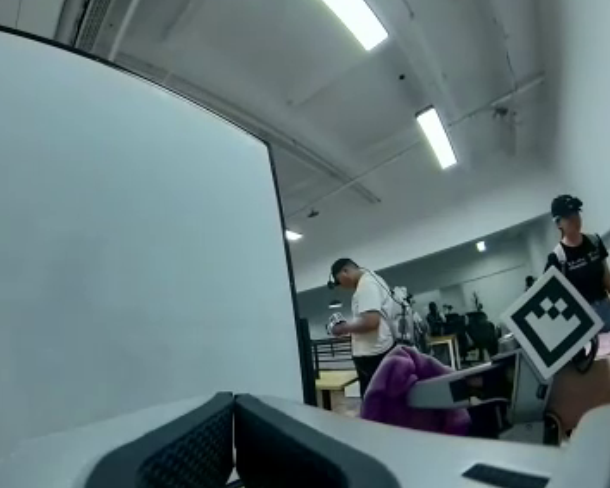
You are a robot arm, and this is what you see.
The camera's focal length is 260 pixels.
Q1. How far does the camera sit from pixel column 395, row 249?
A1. The depth is 4898 millimetres.

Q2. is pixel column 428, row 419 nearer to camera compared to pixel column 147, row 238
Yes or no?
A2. yes

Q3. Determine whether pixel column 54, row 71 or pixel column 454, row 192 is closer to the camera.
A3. Pixel column 54, row 71 is closest.

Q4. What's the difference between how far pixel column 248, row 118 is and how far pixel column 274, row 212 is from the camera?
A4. by 1961 millimetres

